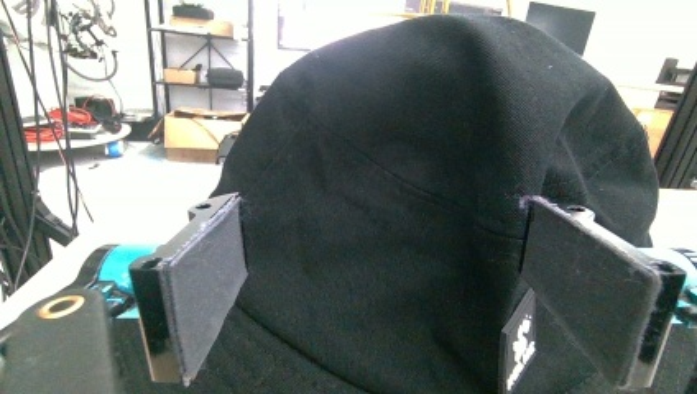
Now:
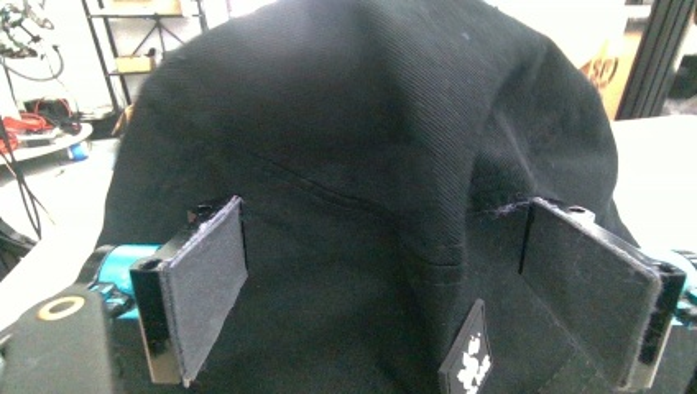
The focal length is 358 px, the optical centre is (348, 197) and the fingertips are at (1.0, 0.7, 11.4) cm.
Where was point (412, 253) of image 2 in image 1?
[487, 230]
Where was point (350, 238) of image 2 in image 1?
[420, 226]
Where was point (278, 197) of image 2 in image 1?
[363, 184]
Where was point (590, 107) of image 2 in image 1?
[637, 146]
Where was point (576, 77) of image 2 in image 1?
[628, 117]
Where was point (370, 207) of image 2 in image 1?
[441, 201]
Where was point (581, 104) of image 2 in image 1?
[629, 141]
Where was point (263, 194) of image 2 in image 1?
[351, 179]
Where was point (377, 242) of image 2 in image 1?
[445, 232]
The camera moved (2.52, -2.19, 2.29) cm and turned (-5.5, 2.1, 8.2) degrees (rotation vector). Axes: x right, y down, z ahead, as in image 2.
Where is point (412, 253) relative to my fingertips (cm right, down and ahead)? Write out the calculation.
In image 1: (487, 230)
Lens distortion: small
Corrected for the turn = (487, 230) rotated by (5.5, -2.1, -8.2) degrees = (473, 177)
Disparity in y = 177 - 253 = -76 px
Pixels from centre = 177 - 197 = -20 px
Depth = (focal length * move down - pixels from centre * move ahead) / disparity = (358 * (-2.19) - (-20) * 2.29) / (-76) = (-784.02 - (-45.8)) / (-76) = -738.22 / (-76) = 9.7 cm
Right of the camera = (x - centre x) * depth / focal length = (412 - 348) * 9.7 / 358 = 1.7 cm
Down from the camera = (y - centre y) * depth / focal length = (253 - 197) * 9.7 / 358 = 1.5 cm
From the fingertips = (right, down, depth) - fingertips = (1.7, 1.5, 9.7) - (1.0, 0.7, 11.4) = (0.7, 0.8, -1.7) cm
Would the fingertips close on that exact spot? yes
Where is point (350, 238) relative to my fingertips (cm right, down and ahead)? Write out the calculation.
In image 1: (420, 226)
Lens distortion: small
Corrected for the turn = (420, 226) rotated by (5.5, -2.1, -8.2) degrees = (407, 182)
Disparity in x = 407 - 350 = 57 px
Pixels from centre = 407 - 348 = 59 px
Depth = (focal length * move right - pixels from centre * move ahead) / disparity = (358 * 2.52 - 59 * 2.29) / 57 = (902.16 - 135.11) / 57 = 767.05 / 57 = 13.5 cm
Right of the camera = (x - centre x) * depth / focal length = (350 - 348) * 13.5 / 358 = 0.1 cm
Down from the camera = (y - centre y) * depth / focal length = (238 - 197) * 13.5 / 358 = 1.5 cm
From the fingertips = (right, down, depth) - fingertips = (0.1, 1.5, 13.5) - (1.0, 0.7, 11.4) = (-0.9, 0.8, 2.1) cm
Would the fingertips close on that exact spot? no
